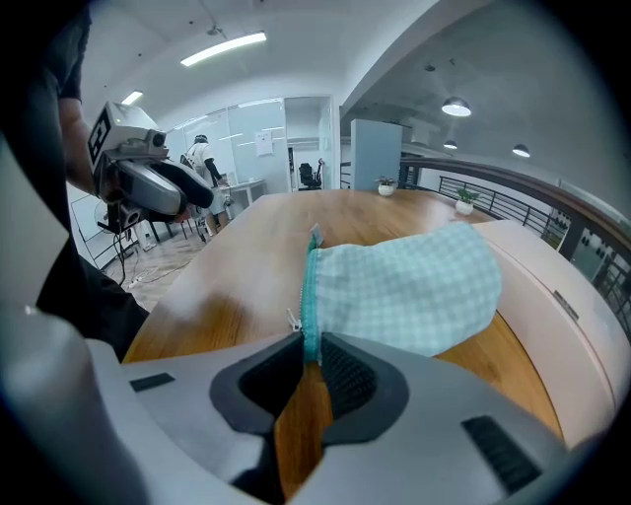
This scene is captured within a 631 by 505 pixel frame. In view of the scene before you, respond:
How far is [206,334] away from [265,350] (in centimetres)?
8.5

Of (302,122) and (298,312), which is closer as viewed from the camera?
(298,312)

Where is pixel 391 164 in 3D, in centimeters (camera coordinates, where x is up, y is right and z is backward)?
(44.6, 36.5, -59.4)

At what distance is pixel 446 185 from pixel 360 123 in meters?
7.73

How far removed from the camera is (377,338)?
0.11m

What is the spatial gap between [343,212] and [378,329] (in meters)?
0.32

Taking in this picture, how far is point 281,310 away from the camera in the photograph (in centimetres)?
13.7

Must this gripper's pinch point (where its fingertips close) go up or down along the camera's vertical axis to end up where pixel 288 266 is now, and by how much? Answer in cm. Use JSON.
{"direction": "up", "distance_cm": 4.1}

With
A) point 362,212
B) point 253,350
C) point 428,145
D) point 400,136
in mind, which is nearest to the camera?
point 253,350

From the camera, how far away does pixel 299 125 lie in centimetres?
387.7

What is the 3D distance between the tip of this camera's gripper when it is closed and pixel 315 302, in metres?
0.03

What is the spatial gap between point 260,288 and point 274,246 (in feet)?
0.32

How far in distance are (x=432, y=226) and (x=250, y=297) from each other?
385mm

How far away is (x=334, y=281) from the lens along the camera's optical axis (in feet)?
0.48

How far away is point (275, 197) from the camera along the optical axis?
0.62 meters

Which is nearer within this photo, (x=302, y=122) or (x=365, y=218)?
(x=365, y=218)

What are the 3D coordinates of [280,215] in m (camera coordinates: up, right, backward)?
(0.114, -0.093, -0.388)

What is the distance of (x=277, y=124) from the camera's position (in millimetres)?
2236

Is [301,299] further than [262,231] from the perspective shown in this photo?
No

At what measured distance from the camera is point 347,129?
13.089 feet

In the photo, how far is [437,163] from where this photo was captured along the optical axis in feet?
2.36

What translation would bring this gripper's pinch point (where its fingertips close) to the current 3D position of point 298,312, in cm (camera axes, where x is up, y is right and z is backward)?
(0.2, -0.9, -2.8)

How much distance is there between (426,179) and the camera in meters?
5.21

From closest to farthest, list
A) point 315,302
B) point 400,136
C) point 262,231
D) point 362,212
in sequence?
point 315,302 → point 262,231 → point 362,212 → point 400,136

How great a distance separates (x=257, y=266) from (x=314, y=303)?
0.350ft

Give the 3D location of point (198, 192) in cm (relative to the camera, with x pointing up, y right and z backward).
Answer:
(8.0, -14.2, -14.6)

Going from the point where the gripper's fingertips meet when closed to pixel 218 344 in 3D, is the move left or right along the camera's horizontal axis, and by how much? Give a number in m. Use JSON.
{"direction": "left", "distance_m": 0.077}
